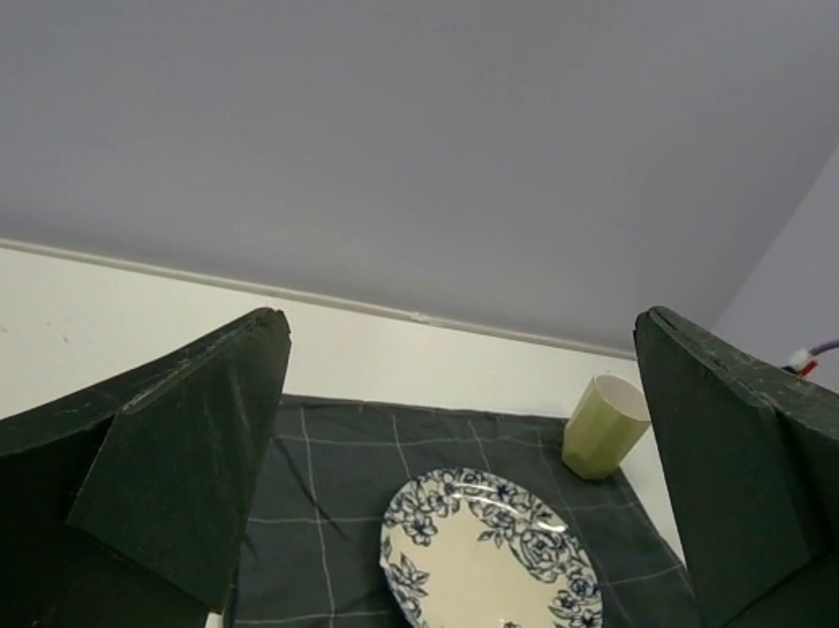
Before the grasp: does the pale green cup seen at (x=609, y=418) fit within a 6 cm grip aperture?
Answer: No.
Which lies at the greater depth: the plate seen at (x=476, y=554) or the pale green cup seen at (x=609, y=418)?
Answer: The pale green cup.
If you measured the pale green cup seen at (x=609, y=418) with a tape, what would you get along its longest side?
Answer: 12.6 cm.
